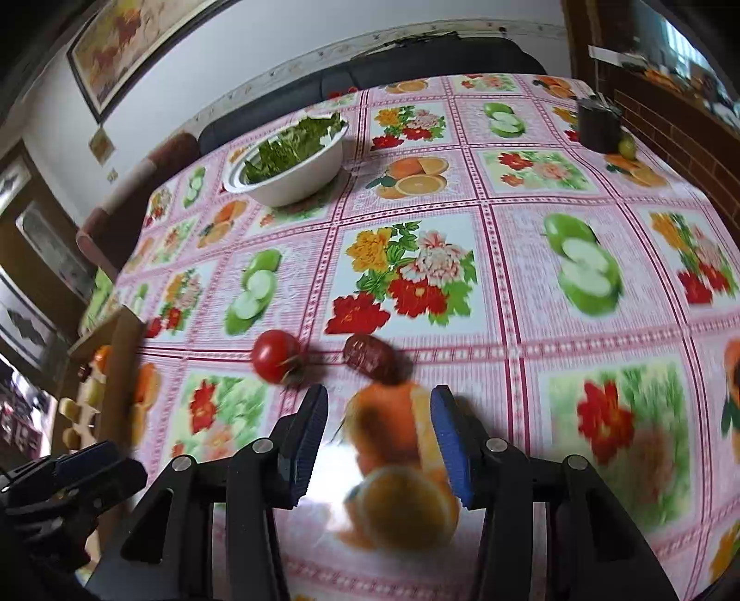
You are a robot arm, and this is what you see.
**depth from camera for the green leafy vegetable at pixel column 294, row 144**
23.7 cm.

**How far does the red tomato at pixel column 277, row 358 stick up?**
2.5 cm.

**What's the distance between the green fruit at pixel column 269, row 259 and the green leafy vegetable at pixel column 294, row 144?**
12.2 cm.

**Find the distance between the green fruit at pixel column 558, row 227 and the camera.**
16.5 cm.

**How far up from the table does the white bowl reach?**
5.1 cm.

